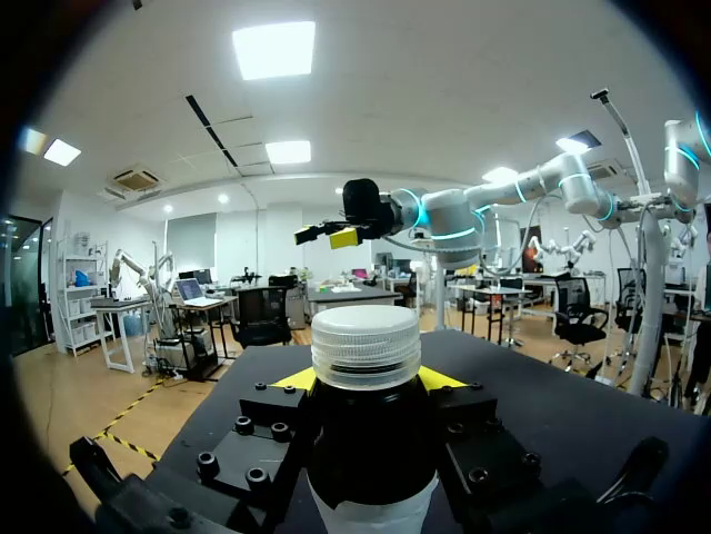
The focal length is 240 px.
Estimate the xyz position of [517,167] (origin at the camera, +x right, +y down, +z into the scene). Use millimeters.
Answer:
(2402, -1657, 2809)

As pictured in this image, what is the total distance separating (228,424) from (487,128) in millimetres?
2940

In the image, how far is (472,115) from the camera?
175.5cm

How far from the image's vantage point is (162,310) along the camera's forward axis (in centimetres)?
174.8

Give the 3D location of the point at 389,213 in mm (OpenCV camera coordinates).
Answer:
(51, -115, 432)

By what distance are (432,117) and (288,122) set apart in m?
1.407

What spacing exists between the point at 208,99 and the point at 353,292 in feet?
6.877

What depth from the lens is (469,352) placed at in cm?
53.4

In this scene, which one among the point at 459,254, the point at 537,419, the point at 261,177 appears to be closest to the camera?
the point at 537,419

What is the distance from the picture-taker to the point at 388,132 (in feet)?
7.256

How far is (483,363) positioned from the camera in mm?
455

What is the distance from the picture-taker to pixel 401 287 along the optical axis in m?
4.502

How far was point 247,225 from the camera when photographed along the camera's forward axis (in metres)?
3.910

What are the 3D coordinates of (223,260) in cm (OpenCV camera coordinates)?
(-255.6, -24.3, 380.9)

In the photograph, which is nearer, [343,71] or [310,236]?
[310,236]

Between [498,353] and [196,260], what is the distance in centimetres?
478.7

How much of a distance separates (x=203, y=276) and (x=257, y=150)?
2500 millimetres

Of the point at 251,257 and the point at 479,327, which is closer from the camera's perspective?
the point at 479,327

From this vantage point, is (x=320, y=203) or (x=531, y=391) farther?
(x=320, y=203)

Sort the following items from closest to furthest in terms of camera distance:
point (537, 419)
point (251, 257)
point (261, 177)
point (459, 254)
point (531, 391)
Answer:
point (537, 419)
point (531, 391)
point (459, 254)
point (261, 177)
point (251, 257)

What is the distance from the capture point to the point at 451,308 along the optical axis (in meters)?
4.580

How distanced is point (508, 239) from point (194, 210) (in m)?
6.807

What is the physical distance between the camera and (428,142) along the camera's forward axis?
94.89 inches
